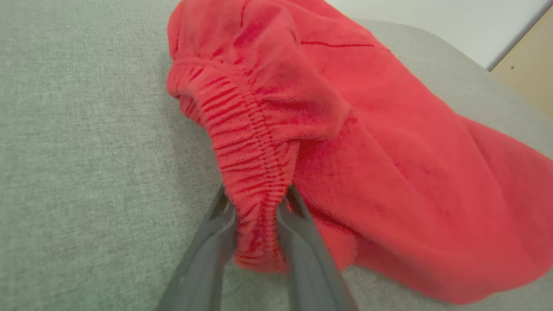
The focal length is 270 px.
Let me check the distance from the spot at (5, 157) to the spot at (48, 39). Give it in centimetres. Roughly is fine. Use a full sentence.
Measured point to point, the spot at (5, 157) and the spot at (48, 39) are 10 cm apart.
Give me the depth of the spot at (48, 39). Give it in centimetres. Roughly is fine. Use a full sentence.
The spot at (48, 39) has a depth from the camera of 16 cm.
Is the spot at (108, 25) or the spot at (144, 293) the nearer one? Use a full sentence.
Between the spot at (108, 25) and the spot at (144, 293), the one closer to the camera is the spot at (144, 293).
